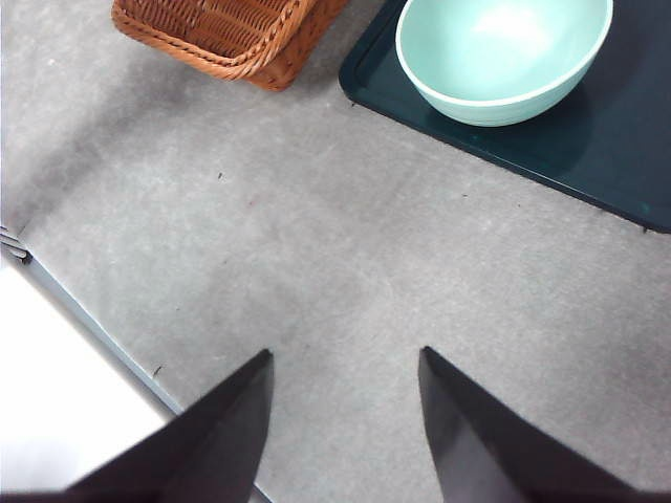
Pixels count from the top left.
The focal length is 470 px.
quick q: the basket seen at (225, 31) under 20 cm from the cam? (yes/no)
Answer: no
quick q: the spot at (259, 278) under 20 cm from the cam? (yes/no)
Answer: no
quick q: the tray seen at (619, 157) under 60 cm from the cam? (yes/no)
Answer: yes
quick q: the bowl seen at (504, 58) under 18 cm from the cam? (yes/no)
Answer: no
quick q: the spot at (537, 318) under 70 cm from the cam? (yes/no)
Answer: yes
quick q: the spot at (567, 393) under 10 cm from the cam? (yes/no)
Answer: no
